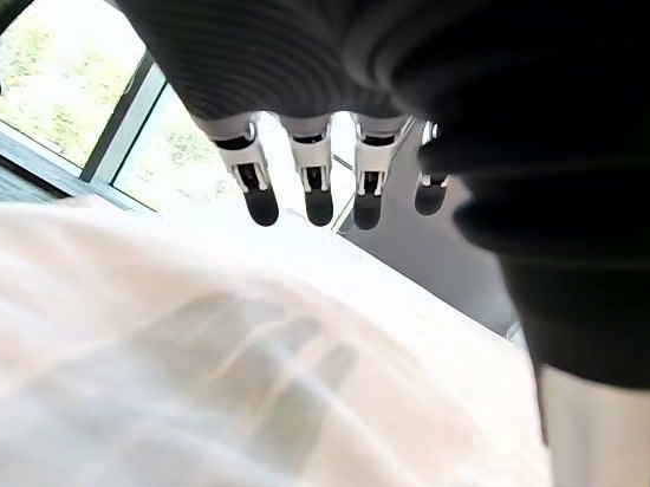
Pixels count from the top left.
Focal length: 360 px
Seen from the camera, the surface at (x=270, y=102) lies at a depth of 8.6cm.
Of the surface at (x=526, y=252) and the surface at (x=387, y=129), the camera is farther from the surface at (x=387, y=129).
Comparing the surface at (x=622, y=400) and the surface at (x=207, y=118), the more distant object is the surface at (x=207, y=118).
The distance between the lens and the surface at (x=548, y=264) is 6.0cm.
The picture puts the surface at (x=391, y=76) at a depth of 6.4cm.
